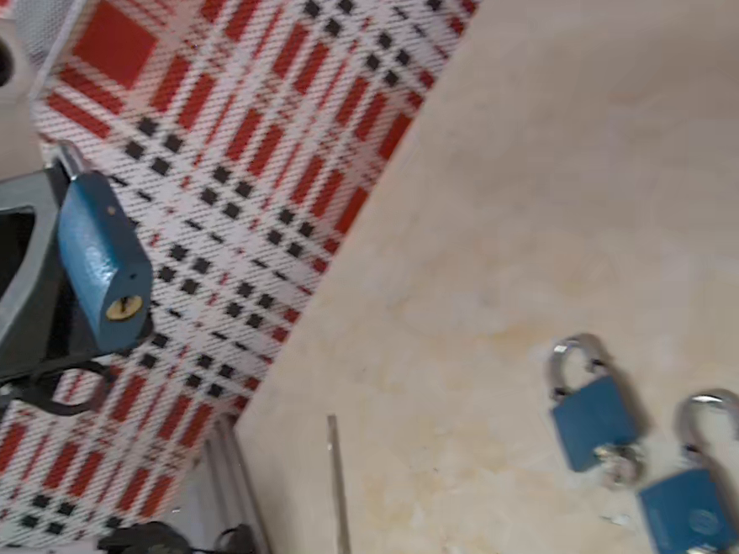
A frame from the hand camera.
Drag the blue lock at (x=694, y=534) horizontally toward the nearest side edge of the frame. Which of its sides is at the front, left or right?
right

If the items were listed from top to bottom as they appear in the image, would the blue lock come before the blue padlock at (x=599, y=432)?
no

